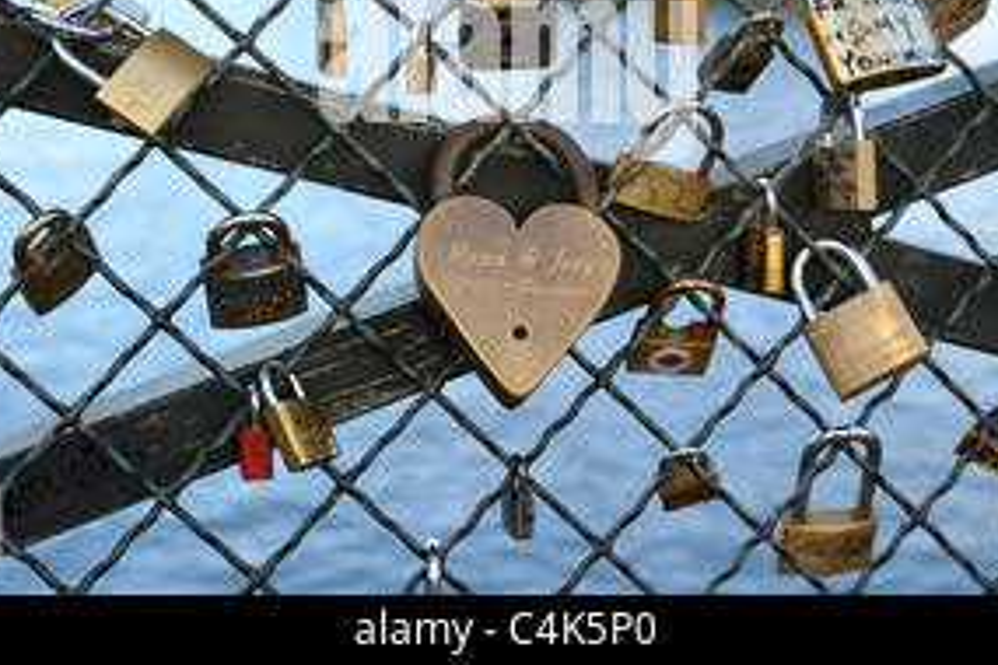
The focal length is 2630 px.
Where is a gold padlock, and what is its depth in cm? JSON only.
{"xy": [859, 327], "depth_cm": 106.0}
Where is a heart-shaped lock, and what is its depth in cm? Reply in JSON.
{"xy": [513, 267], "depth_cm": 104.8}
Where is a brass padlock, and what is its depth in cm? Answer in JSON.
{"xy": [866, 22], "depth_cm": 103.7}
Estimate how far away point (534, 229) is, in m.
1.049
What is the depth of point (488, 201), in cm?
104.7
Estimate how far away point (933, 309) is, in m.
1.138
